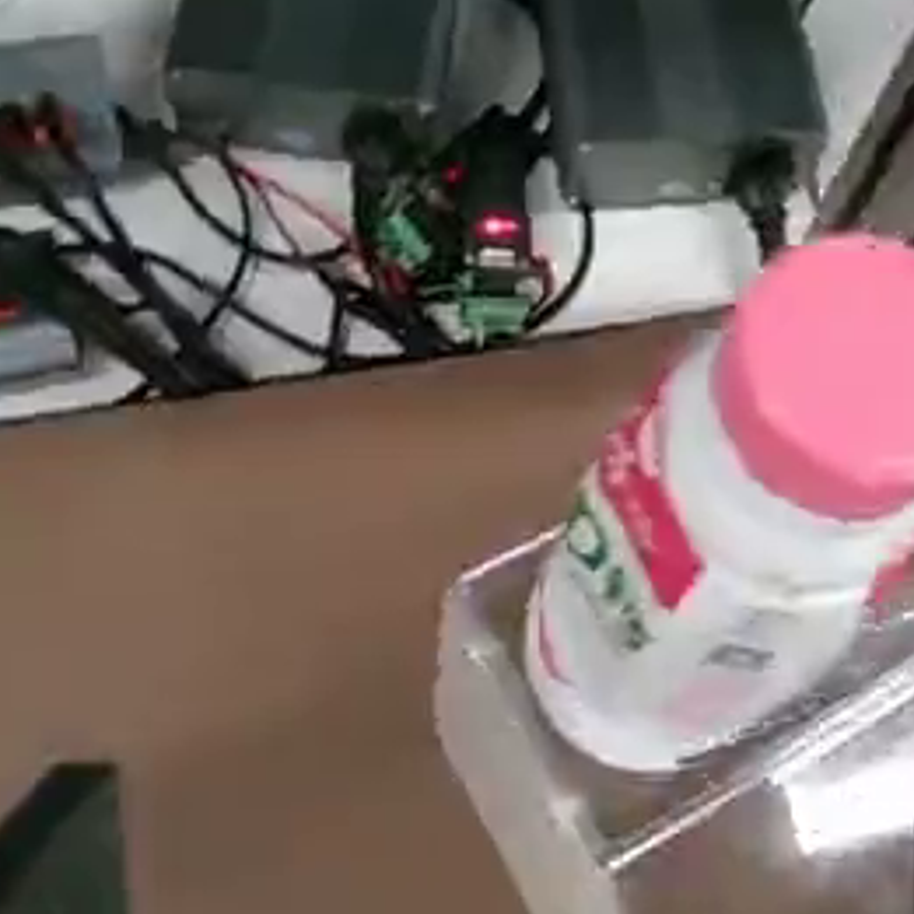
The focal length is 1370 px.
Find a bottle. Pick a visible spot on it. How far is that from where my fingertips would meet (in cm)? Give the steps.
Where the fingertips would meet: at (529, 789), depth ~ 15.6 cm
Bottle: at (761, 488), depth ~ 20.2 cm
Forward = object depth - fingertip depth = 20.2 - 15.6 = 4.6 cm
Right of the fingertips ~ 3.2 cm
Down from the fingertips ~ -3.0 cm
Distance = sqrt(forward**2 + right**2 + down**2) = sqrt(4.6**2 + 3.2**2 + (-3.0)**2) = 6.4 cm
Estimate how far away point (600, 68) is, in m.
0.623
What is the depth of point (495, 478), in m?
0.587
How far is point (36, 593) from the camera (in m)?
0.542
